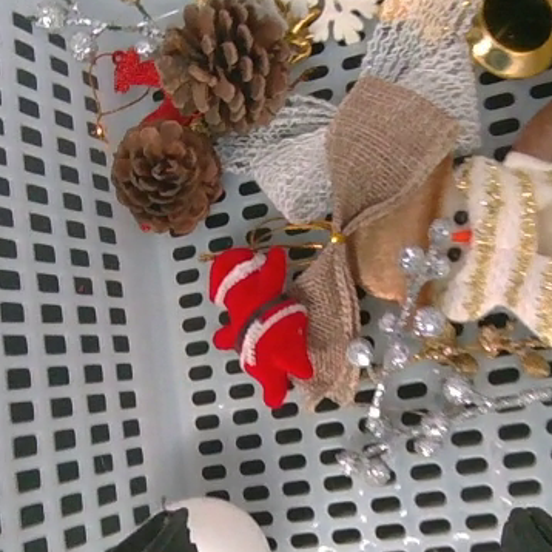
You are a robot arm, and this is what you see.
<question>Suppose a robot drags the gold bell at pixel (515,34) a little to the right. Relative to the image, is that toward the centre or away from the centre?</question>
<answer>Away from the centre</answer>
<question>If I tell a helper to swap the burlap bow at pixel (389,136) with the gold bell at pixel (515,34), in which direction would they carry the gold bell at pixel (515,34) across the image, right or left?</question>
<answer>Left</answer>
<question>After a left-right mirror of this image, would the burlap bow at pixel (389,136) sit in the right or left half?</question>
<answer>Left</answer>
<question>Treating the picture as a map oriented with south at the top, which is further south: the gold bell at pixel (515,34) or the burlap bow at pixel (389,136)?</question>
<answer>The gold bell</answer>
